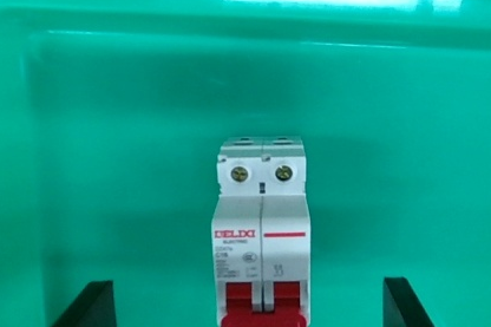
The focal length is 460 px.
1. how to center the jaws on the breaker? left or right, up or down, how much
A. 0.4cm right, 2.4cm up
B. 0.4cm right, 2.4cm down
A.
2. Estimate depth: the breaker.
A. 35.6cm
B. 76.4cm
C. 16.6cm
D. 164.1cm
C.
